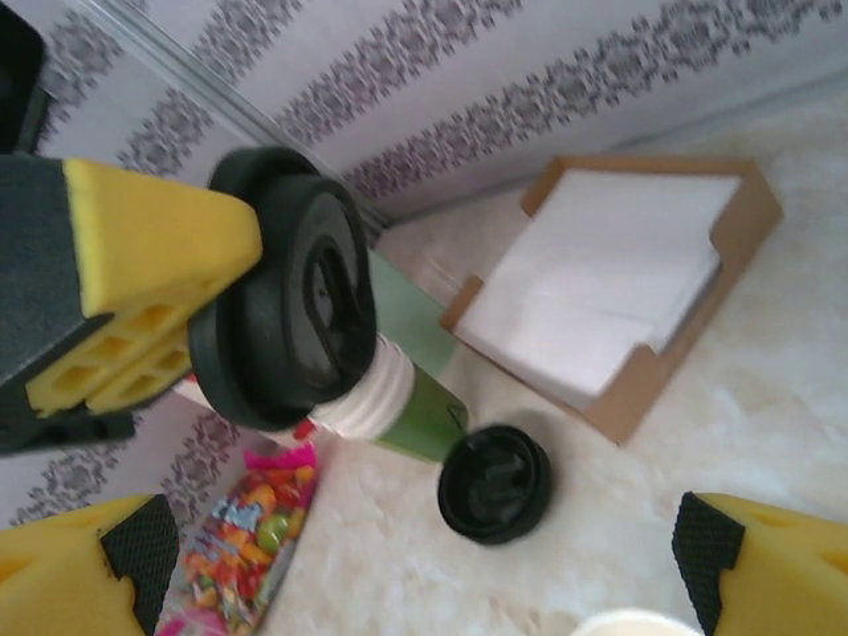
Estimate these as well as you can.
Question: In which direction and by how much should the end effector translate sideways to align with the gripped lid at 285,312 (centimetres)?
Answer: 3.5 left

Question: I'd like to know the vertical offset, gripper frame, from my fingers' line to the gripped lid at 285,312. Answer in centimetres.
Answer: 1.8 up

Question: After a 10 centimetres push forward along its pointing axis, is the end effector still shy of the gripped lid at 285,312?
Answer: Nope.

